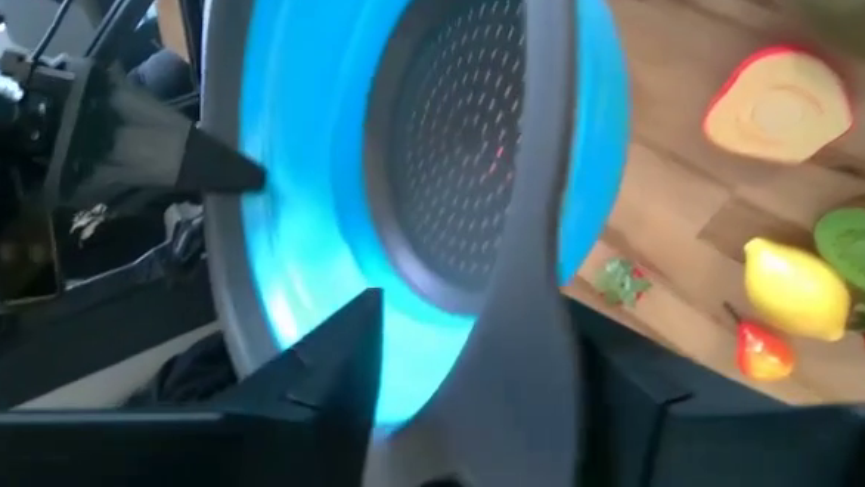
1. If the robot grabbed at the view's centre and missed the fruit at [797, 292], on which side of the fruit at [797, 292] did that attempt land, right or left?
left
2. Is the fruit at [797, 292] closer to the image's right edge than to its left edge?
yes
